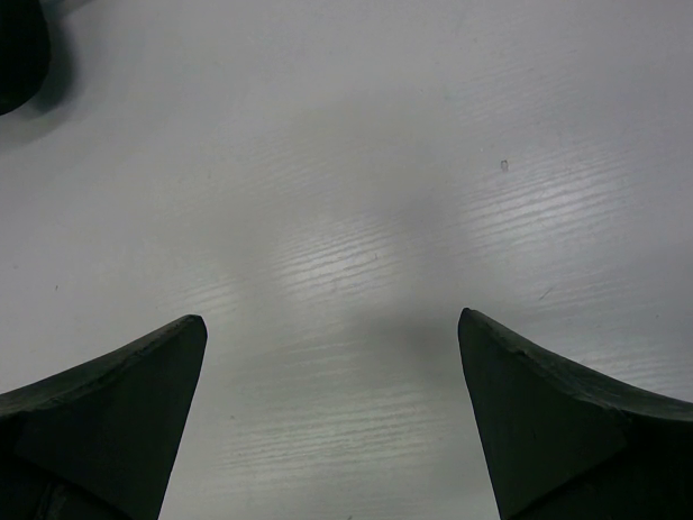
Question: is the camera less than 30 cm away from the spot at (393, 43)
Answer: yes

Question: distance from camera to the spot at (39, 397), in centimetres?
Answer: Around 8.0 cm.

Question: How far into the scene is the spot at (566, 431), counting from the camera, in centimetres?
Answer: It's roughly 7.6 cm from the lens.

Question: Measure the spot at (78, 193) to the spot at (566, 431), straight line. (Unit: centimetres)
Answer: ~31.3 cm

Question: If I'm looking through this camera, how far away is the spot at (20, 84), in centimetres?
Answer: Around 25.7 cm.

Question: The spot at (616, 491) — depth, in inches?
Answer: 2.5 in from the camera.

